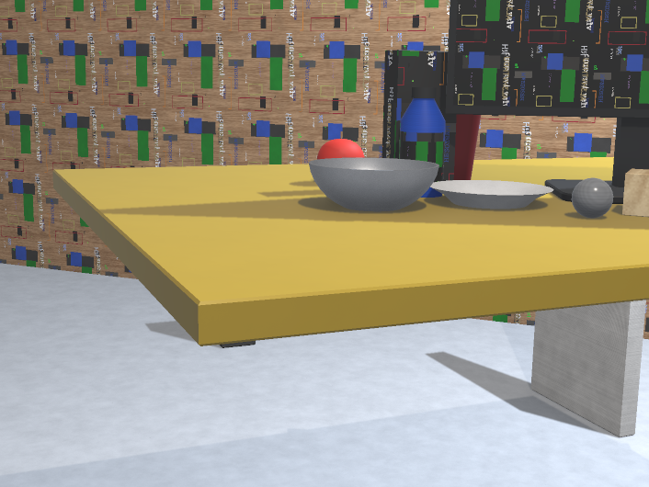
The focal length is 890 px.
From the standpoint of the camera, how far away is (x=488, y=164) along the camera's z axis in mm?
1515

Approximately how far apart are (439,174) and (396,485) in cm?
121.3

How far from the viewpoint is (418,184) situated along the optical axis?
3.084ft

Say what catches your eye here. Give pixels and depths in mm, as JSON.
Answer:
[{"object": "bowl", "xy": [373, 183], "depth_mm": 921}, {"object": "ball", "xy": [592, 198], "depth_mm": 921}, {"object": "block", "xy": [648, 193], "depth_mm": 954}, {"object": "bottle", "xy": [424, 132], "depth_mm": 1068}]

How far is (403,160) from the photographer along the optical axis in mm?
1043

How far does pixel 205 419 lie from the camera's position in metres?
2.491

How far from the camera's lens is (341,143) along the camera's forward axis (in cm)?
118.9

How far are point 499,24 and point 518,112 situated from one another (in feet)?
0.370

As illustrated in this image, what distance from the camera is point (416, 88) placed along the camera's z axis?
1075 mm

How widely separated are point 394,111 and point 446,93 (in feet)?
0.229

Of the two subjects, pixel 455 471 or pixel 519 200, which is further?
pixel 455 471

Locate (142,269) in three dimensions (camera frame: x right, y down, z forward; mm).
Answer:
(-150, 22, 732)

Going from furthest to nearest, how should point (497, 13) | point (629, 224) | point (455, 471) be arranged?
point (455, 471) → point (497, 13) → point (629, 224)

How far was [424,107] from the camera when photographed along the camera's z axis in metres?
1.072

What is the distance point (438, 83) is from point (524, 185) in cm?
18.0

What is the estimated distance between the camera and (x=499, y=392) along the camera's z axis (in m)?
2.738

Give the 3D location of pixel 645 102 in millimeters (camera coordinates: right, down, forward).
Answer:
(404, -177, 1110)
